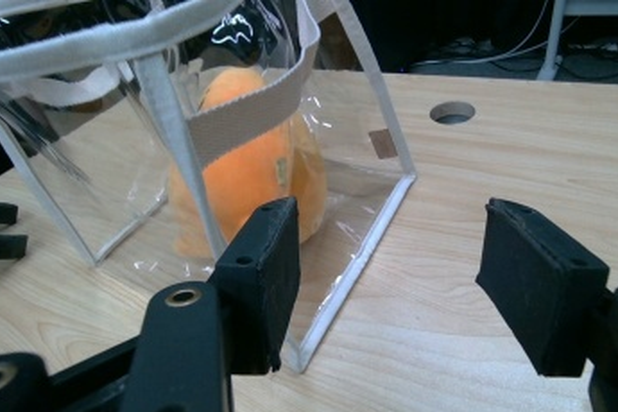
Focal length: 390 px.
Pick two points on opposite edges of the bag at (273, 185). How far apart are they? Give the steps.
Physical span: about 30.6 cm
Edges: (29, 185), (409, 185)
Apparent span = 409 - 29 = 380 px
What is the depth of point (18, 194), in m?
0.483
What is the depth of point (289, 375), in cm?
24.8
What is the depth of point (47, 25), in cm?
26.4
